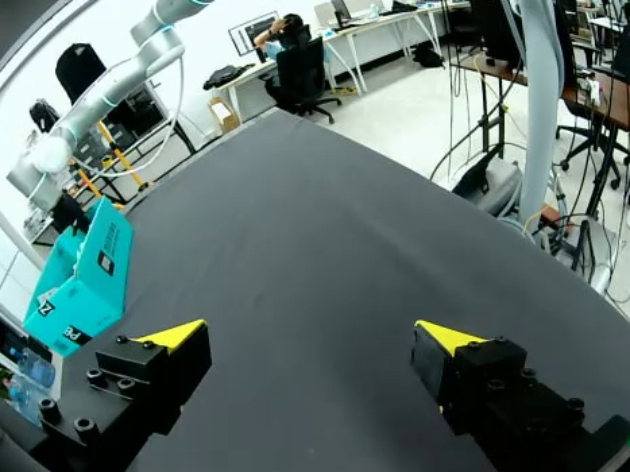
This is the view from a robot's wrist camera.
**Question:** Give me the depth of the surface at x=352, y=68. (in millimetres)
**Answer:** 3189 millimetres

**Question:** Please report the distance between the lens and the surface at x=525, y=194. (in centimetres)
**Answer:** 70.5 centimetres

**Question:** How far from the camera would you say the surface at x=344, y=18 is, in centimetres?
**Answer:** 252.1 centimetres

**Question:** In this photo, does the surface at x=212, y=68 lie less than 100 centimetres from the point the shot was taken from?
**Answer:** no

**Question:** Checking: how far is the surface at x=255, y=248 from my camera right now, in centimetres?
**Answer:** 52.4 centimetres

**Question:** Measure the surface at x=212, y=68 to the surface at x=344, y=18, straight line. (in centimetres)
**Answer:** 160.6 centimetres

